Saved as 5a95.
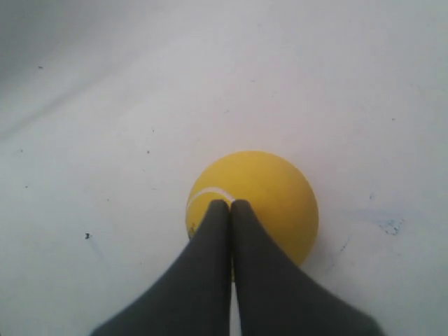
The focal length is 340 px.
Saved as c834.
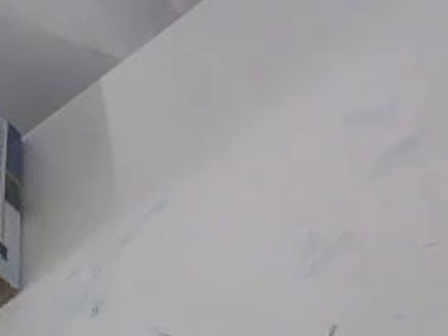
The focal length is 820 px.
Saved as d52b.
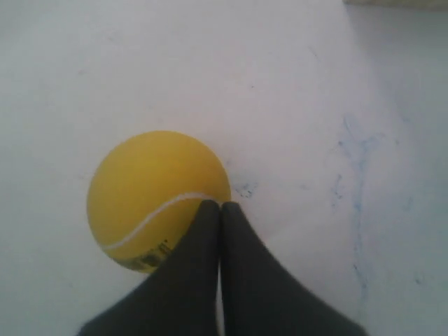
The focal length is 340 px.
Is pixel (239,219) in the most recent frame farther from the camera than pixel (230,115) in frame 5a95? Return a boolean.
False
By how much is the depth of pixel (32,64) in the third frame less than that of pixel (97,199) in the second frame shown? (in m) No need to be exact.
0.37
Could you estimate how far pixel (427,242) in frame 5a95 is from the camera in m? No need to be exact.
0.17
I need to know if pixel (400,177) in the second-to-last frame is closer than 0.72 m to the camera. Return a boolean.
True
